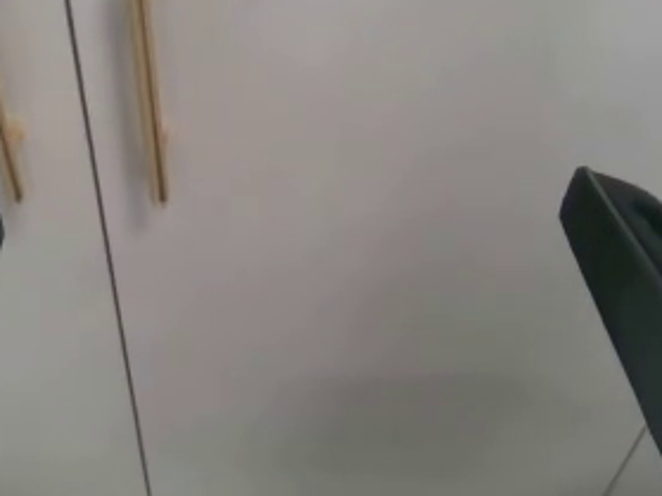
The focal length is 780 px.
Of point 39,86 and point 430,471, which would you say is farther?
point 430,471

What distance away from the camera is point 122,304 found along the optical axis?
1.708ft

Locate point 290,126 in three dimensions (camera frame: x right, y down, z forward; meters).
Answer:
(-0.024, -0.065, 0.421)

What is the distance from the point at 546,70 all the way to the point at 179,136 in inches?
7.63

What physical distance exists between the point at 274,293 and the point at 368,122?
0.148 m

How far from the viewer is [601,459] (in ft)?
2.260

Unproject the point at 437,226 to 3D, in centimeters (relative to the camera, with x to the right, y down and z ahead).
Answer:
(6.2, -1.3, 48.3)

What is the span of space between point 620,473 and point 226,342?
373 mm

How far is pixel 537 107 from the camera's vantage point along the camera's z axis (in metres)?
0.425

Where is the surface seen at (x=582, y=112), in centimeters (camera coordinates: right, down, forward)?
(13.0, -7.2, 43.0)

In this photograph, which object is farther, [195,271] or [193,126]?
[195,271]

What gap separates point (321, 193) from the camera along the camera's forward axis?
45.7 centimetres

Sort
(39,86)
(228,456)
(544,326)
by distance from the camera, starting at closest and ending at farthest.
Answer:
(39,86)
(544,326)
(228,456)

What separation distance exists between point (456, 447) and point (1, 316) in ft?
1.255

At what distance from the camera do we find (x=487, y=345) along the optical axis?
0.570 m

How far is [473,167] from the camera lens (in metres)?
0.451

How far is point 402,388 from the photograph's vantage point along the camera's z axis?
60.3cm

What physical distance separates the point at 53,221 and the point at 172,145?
3.89 inches

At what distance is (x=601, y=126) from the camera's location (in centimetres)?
43.8

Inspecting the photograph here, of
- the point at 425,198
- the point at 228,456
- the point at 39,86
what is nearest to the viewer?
the point at 39,86

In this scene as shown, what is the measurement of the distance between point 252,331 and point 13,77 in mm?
245

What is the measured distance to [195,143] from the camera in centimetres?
42.5

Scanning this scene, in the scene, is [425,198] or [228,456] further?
[228,456]
